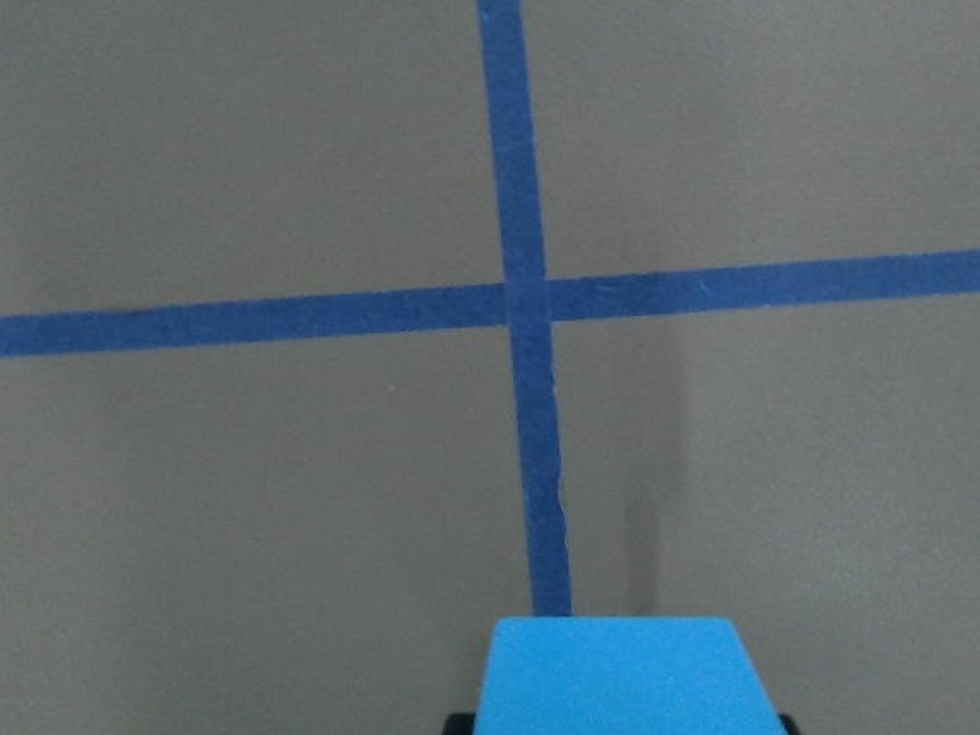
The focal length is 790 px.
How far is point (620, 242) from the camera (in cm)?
18.3
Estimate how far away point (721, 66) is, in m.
0.178
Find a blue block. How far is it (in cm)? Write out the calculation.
Pixel: (567, 675)
Opposite edges: (486, 677), (757, 677)
Span in the image = 757 − 486 = 271 px
True span ≈ 4.8 cm
Depth = focal length × true span / span in the image = 790 × 4.8 / 271 = 14.0 cm
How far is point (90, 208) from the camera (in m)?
0.185
